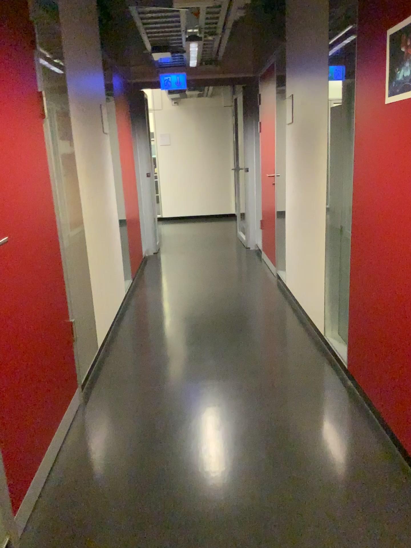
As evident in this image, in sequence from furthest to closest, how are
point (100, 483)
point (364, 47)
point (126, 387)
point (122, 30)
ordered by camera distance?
1. point (122, 30)
2. point (126, 387)
3. point (364, 47)
4. point (100, 483)

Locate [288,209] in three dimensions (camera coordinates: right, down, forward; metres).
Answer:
(0.65, -0.45, 3.53)

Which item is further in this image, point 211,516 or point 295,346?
point 295,346

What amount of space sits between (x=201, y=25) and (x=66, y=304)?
9.54 feet

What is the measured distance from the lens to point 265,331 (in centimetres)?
335

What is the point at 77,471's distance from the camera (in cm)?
196

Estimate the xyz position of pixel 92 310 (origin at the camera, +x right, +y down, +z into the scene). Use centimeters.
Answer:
(-71, 27, 288)

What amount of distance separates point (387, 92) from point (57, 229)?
165 cm

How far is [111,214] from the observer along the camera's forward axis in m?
3.82

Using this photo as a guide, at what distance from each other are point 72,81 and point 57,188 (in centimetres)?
83

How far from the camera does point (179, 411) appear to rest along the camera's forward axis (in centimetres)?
238

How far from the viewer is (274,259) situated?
186 inches

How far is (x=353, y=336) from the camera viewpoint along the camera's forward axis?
7.58 feet

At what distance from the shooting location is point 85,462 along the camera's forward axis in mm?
2014

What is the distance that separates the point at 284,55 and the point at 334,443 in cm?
299

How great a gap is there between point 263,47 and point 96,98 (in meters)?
1.83

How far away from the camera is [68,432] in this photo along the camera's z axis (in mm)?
2217

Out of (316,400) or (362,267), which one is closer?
(362,267)

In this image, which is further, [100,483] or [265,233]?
[265,233]

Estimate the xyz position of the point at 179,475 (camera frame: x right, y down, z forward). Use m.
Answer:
(-0.10, 0.86, 1.90)

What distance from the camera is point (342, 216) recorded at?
2.71 metres

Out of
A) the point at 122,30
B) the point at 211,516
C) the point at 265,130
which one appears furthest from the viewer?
the point at 265,130

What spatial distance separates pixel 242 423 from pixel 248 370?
0.57 m
